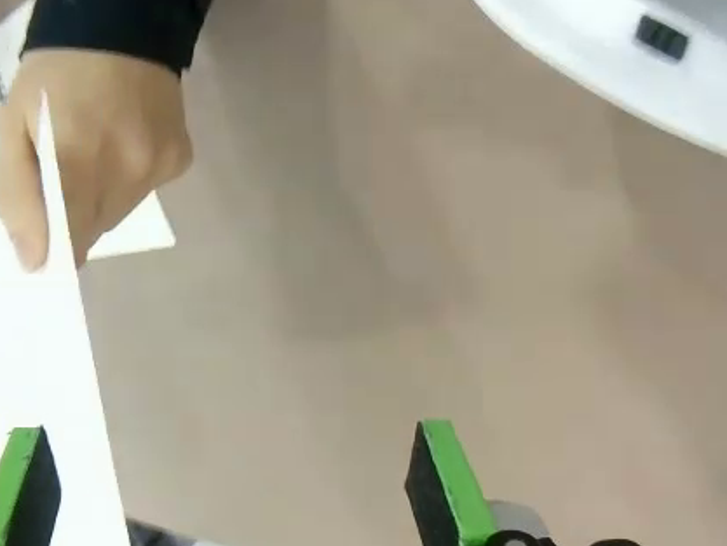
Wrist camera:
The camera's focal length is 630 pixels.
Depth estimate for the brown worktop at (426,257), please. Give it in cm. 33.5 cm
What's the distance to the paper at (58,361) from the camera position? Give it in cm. 19.9 cm
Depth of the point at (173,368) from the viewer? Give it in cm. 51.1 cm
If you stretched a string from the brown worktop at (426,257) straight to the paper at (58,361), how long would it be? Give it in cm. 19.7 cm
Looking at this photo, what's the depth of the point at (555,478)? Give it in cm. 36.4 cm
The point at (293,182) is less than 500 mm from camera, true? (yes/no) yes
